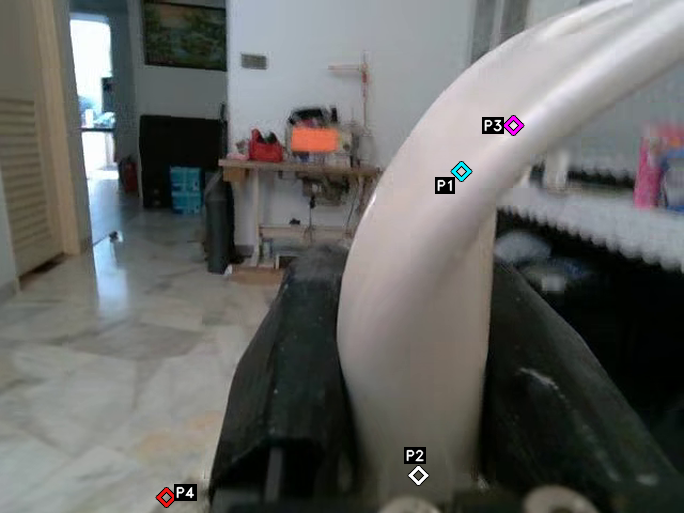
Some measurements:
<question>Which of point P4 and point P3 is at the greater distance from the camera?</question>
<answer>point P4</answer>
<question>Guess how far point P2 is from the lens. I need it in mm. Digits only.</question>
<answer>65</answer>
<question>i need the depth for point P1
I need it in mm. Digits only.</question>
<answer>85</answer>
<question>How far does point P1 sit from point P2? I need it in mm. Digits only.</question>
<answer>54</answer>
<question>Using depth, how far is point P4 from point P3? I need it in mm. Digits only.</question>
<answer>1142</answer>
